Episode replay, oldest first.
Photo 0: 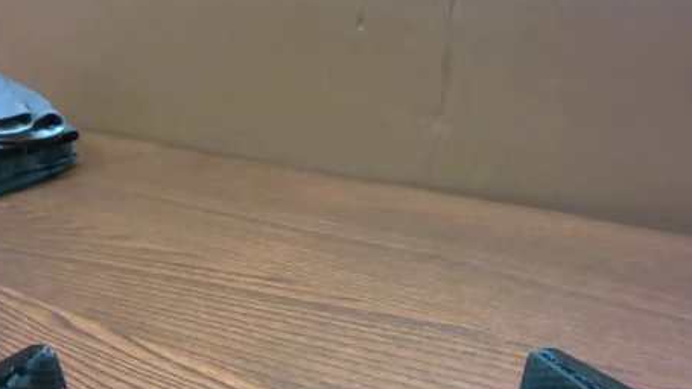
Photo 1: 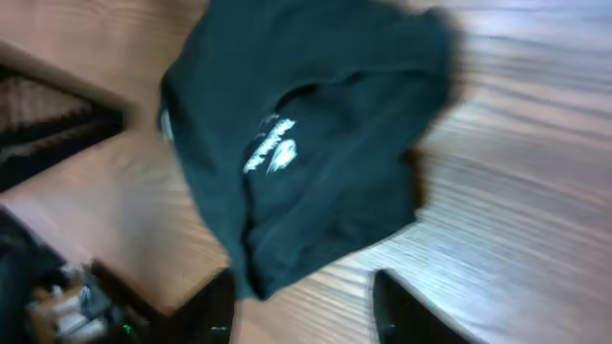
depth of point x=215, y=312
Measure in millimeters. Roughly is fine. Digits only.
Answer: 75
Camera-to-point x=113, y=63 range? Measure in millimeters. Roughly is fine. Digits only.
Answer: 310
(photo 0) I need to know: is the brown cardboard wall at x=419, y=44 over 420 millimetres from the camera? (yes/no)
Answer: Yes
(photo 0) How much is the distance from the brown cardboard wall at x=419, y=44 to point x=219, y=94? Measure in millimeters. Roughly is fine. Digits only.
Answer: 287
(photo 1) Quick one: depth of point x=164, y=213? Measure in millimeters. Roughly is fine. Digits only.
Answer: 331
